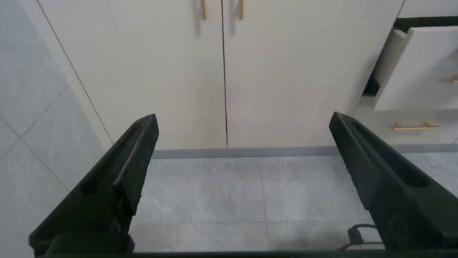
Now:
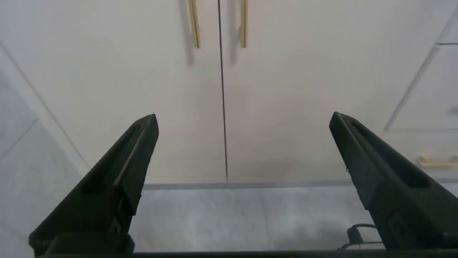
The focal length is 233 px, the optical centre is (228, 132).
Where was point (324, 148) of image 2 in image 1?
[310, 114]
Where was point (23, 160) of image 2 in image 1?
[57, 117]
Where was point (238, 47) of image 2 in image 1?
[236, 19]
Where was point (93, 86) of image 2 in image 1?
[117, 54]
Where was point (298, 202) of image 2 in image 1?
[289, 168]
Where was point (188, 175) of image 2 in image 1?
[193, 140]
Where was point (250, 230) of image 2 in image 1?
[247, 190]
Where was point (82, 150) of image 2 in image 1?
[102, 115]
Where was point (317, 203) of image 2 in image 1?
[306, 169]
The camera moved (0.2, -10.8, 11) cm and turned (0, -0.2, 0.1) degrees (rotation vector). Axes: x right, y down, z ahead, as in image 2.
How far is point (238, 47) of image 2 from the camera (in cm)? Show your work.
In image 1: (236, 19)
Lens distortion: small
With the camera's turn undone = (236, 19) rotated by (0, 0.2, -0.1) degrees = (237, 19)
Shift in y = 19 - 47 = -28 px
Pixels from centre = 19 - 132 = -113 px
Depth = (focal length * move down - pixels from centre * move ahead) / shift = (233 * (-10.8) - (-113) * 11) / (-28) = (-2516.4 - (-1243)) / (-28) = -1273.4 / (-28) = 45.5 cm
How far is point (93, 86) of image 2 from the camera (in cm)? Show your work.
In image 1: (117, 54)
Lens distortion: small
With the camera's turn undone = (117, 54) rotated by (0, 0.2, -0.1) degrees = (118, 54)
Shift in y = 54 - 86 = -32 px
Pixels from centre = 54 - 132 = -78 px
Depth = (focal length * move down - pixels from centre * move ahead) / shift = (233 * (-10.8) - (-78) * 11) / (-32) = (-2516.4 - (-858)) / (-32) = -1658.4 / (-32) = 51.8 cm
